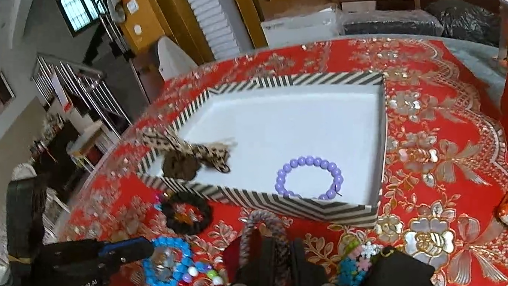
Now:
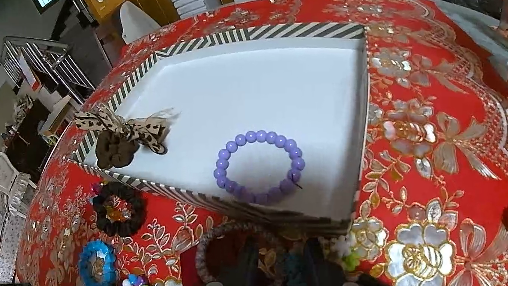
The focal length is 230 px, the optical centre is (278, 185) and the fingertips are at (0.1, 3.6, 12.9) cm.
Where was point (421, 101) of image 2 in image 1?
[427, 132]
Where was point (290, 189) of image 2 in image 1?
[334, 196]
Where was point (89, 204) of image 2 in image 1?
[153, 210]
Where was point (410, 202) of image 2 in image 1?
[418, 203]
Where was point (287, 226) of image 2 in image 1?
[334, 219]
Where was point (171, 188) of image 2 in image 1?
[247, 191]
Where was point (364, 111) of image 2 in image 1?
[384, 143]
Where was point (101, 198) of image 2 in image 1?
[168, 204]
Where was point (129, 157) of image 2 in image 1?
[193, 175]
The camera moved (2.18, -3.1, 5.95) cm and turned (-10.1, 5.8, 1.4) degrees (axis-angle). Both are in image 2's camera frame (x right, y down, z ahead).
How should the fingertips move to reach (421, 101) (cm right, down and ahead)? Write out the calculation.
In image 1: (427, 132)
Lens distortion: too large to triangulate
Estimated depth ≈ 17.6 cm
Right of the camera ≈ 13.5 cm
Down from the camera ≈ -7.9 cm
From the fingertips = (right, down, depth) - fingertips = (13.5, -7.9, 17.6) - (0.1, 3.6, 12.9) = (13.4, -11.5, 4.7) cm
Would the fingertips close on that exact spot? no
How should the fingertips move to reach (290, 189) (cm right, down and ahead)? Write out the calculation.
In image 1: (334, 196)
Lens distortion: small
With the camera's turn undone = (334, 196) rotated by (10.1, -5.8, -1.4) degrees = (310, 154)
Shift in y = 154 - 189 = -35 px
Pixels from centre = 154 - 185 = -31 px
Depth = (focal length * move down - pixels from centre * move ahead) / shift = (230 * (-3.1) - (-31) * 5.95) / (-35) = (-713 - (-184.45)) / (-35) = -528.55 / (-35) = 15.1 cm
Right of the camera = (x - centre x) * depth / focal length = (290 - 278) * 15.1 / 230 = 0.8 cm
Down from the camera = (y - centre y) * depth / focal length = (189 - 185) * 15.1 / 230 = 0.3 cm
From the fingertips = (right, down, depth) - fingertips = (0.8, 0.3, 15.1) - (0.1, 3.6, 12.9) = (0.7, -3.3, 2.2) cm
Would the fingertips close on that exact spot? no
